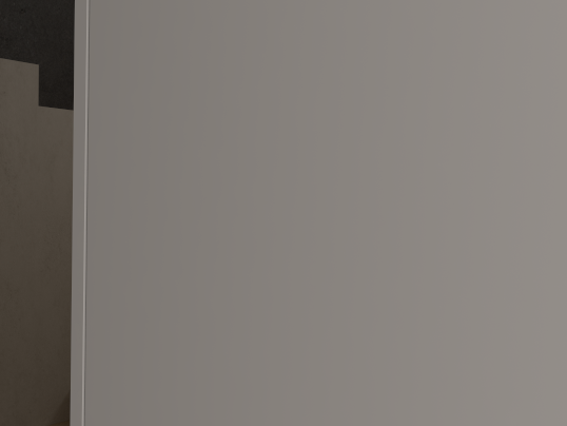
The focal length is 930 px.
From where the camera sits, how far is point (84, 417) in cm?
100

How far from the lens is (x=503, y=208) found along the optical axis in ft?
2.49

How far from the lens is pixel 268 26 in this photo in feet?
2.87

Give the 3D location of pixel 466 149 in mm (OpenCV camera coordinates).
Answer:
(152, -53, 775)

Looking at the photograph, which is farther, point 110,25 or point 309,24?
point 110,25

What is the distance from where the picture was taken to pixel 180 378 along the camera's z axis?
93 centimetres

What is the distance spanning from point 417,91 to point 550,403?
28cm

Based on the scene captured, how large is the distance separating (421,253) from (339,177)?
10 centimetres

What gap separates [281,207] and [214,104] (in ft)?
0.41

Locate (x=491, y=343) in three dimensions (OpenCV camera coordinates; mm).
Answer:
(172, 107, 765)

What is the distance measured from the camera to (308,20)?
853 mm

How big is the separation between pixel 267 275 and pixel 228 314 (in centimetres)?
6

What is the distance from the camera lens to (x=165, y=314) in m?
0.94

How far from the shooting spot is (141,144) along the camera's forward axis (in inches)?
37.6

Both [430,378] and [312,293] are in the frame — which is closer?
[430,378]

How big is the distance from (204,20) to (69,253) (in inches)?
140

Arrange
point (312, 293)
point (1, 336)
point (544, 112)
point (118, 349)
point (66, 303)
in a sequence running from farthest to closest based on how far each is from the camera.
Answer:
point (66, 303)
point (1, 336)
point (118, 349)
point (312, 293)
point (544, 112)

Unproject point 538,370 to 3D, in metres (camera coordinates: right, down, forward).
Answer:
(0.20, 0.13, 0.74)

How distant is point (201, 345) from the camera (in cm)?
92

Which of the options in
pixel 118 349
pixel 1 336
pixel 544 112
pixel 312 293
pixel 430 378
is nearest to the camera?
pixel 544 112

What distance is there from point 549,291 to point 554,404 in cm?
9

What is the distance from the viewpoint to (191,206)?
0.92m

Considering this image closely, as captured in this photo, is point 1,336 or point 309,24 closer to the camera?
point 309,24
